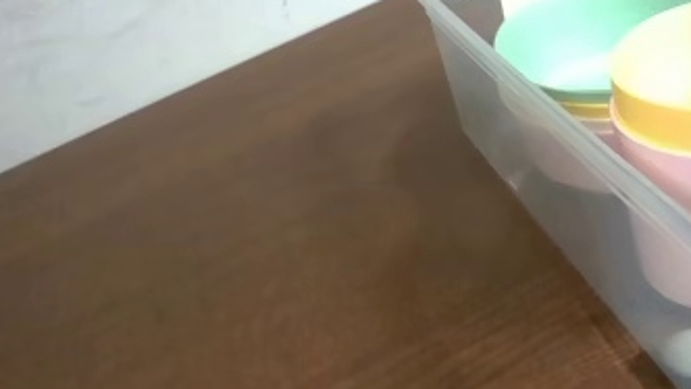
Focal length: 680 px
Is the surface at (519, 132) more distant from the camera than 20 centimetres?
yes
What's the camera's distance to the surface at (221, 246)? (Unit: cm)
41.3 centimetres
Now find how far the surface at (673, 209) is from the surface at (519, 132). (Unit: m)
0.115 metres
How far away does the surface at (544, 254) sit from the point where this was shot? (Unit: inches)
13.0 inches
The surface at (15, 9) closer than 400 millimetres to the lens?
no
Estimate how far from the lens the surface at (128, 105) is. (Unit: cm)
61.1 centimetres
